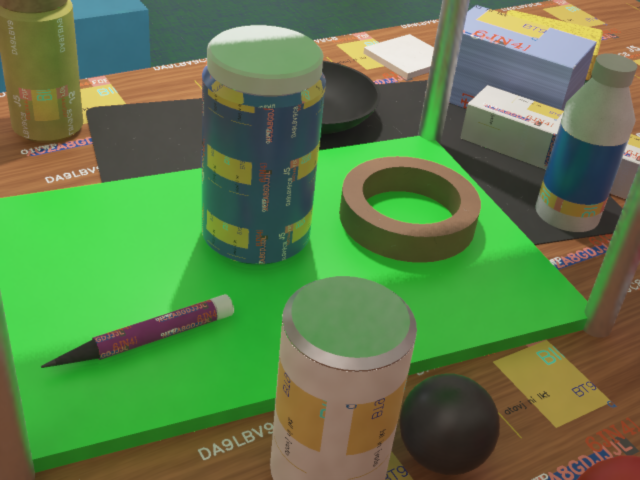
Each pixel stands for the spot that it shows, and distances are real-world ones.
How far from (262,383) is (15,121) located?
0.35 meters

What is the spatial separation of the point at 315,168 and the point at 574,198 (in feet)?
0.74

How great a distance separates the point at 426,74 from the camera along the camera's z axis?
899 mm

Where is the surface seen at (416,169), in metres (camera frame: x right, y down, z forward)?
(0.077, -0.057, 0.685)

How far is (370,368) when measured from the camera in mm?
393

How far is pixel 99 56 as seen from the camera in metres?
1.89

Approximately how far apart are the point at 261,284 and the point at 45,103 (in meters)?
0.26

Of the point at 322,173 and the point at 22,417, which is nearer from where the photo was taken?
the point at 22,417

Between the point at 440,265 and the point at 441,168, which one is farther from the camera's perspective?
the point at 441,168

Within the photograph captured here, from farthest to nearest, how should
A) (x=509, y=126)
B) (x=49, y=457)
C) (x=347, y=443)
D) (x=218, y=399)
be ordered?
(x=509, y=126)
(x=218, y=399)
(x=49, y=457)
(x=347, y=443)

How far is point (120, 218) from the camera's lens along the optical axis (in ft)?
2.09

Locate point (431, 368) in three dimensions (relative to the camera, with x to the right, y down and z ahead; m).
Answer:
(0.073, 0.084, 0.558)

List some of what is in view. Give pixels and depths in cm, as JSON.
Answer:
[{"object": "bottle", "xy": [589, 147], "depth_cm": 64.8}]

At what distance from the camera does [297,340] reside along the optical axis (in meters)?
0.40

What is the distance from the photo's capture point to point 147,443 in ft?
1.61

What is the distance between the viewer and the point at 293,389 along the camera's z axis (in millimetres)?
417

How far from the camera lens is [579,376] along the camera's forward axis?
1.862 ft

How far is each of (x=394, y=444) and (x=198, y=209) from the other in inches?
9.74
